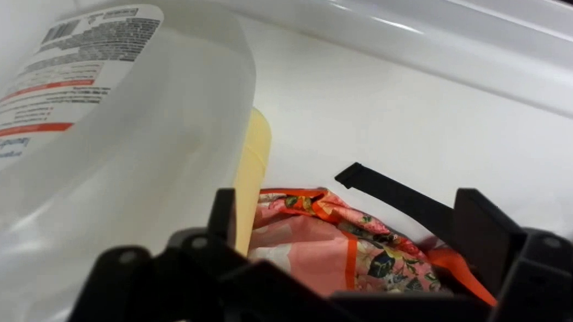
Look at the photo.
Prompt: Locate a white bottle and estimate the distance from the camera (cm).
Response: (x=188, y=97), 23.4 cm

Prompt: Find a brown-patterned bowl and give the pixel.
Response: brown-patterned bowl not visible

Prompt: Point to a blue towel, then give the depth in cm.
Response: not in view

Prompt: Find a black strap. Give the pixel, then the depth in cm.
Response: (x=395, y=192), 45.5 cm

